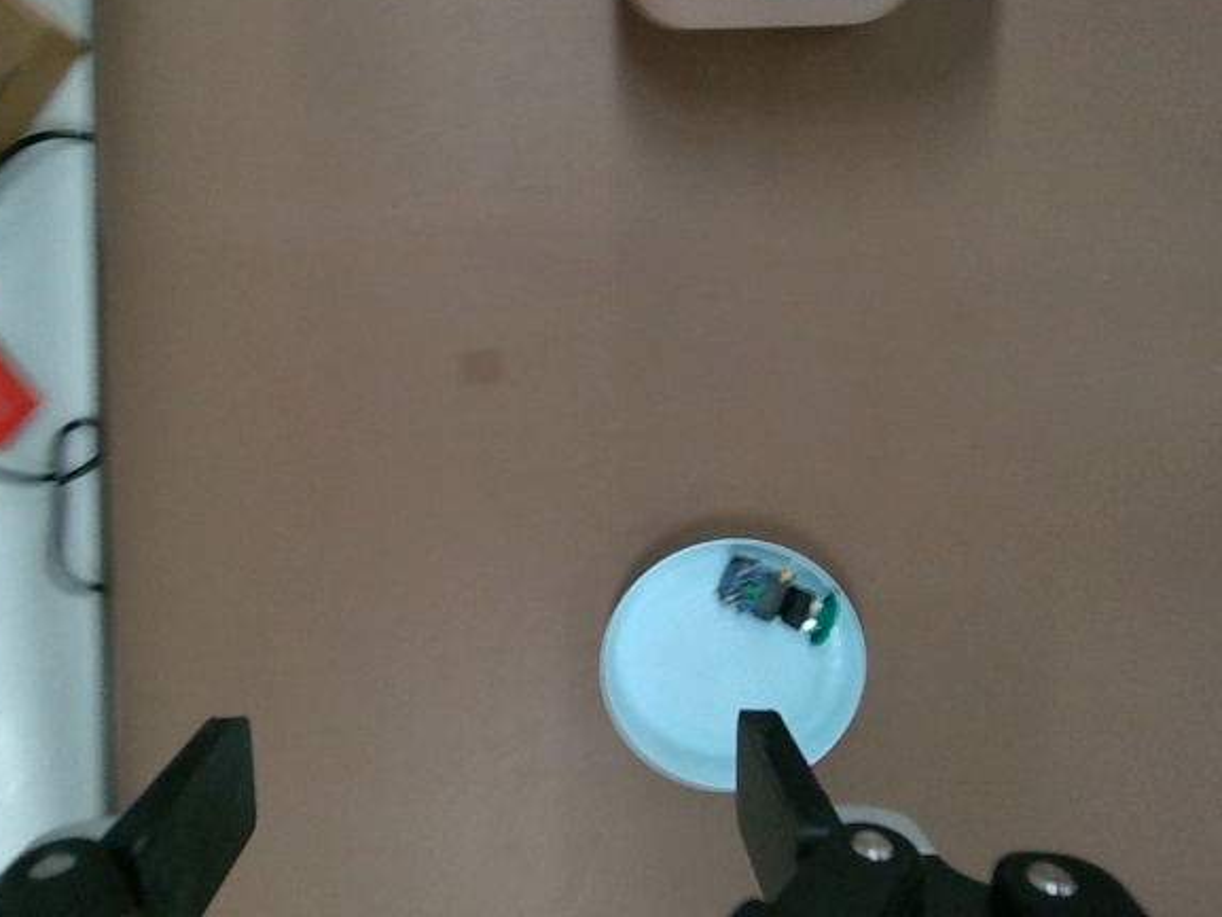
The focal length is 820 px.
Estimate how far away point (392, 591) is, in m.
0.609
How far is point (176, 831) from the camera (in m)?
0.119
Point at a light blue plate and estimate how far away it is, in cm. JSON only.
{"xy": [687, 661], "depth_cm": 59.8}
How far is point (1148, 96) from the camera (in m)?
0.542
